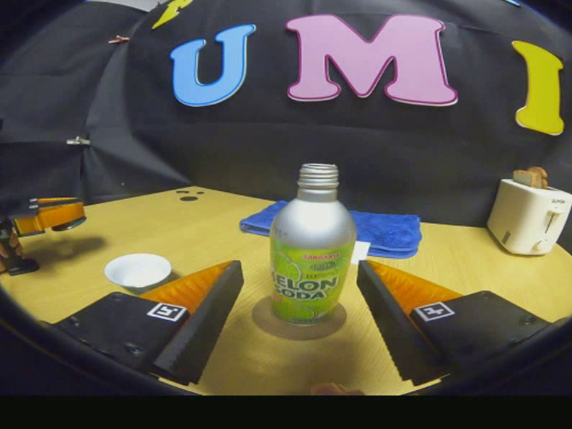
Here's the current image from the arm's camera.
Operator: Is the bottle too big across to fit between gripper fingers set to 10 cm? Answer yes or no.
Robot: no
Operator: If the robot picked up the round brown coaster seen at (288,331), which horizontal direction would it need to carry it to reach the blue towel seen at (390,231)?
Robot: right
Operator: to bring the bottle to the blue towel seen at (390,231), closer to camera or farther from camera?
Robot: farther
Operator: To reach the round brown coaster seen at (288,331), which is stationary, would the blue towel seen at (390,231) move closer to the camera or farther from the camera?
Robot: closer
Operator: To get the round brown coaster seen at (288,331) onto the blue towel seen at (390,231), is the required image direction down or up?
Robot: up
